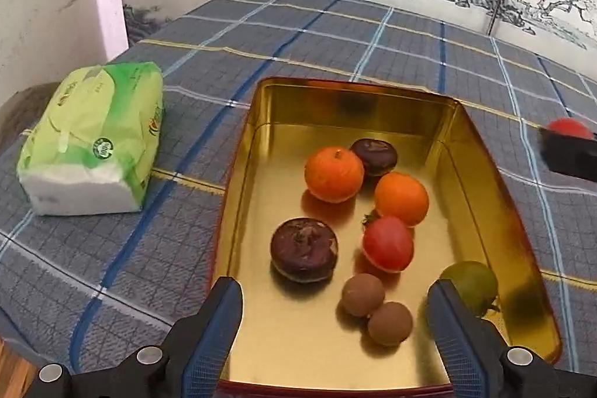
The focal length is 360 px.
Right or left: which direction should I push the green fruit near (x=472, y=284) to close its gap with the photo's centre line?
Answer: left
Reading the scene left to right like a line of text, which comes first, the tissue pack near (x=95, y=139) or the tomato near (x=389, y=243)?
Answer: the tissue pack
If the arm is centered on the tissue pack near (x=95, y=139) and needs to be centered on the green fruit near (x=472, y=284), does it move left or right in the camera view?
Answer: right
